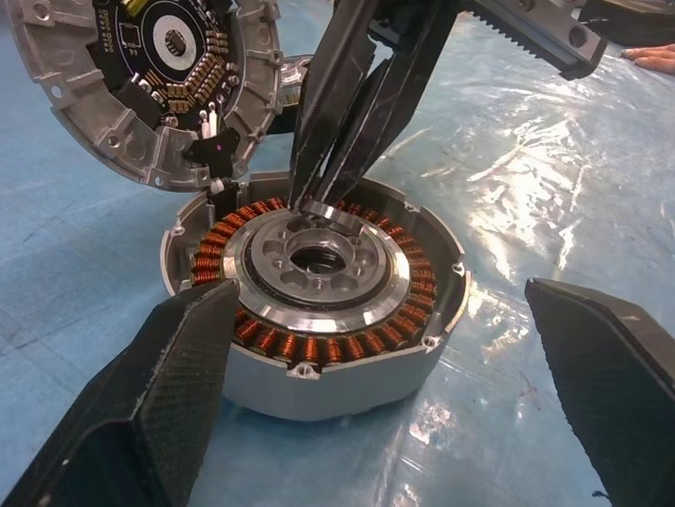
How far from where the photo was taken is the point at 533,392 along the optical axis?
14.3 cm

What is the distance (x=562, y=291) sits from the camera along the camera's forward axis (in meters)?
0.085

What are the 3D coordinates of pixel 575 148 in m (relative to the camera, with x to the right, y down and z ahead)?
(0.170, -0.075, 0.298)

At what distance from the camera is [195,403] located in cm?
7.6

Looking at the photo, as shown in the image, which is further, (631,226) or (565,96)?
(565,96)

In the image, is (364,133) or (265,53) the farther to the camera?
(265,53)

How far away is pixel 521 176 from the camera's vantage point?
0.256 meters

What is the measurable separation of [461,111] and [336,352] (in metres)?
0.271

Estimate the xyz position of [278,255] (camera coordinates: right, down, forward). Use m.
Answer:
(-0.018, 0.000, 0.127)

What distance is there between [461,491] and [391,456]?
21 mm

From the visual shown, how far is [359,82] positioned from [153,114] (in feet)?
0.202

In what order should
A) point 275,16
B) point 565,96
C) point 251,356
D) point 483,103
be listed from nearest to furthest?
point 251,356
point 275,16
point 483,103
point 565,96

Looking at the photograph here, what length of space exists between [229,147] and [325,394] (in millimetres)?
89

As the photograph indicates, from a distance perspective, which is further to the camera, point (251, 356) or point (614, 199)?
point (614, 199)

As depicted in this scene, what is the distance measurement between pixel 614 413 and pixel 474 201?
17.2 cm

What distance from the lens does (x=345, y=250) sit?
132mm

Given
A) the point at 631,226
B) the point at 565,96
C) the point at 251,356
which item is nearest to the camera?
the point at 251,356

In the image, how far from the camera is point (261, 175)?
153 mm

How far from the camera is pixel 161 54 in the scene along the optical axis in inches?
4.89

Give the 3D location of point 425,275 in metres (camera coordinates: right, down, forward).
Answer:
(0.028, 0.007, 0.133)

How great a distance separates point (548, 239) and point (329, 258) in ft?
0.440

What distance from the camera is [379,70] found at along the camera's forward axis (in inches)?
4.73

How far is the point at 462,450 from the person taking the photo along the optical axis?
0.123 metres
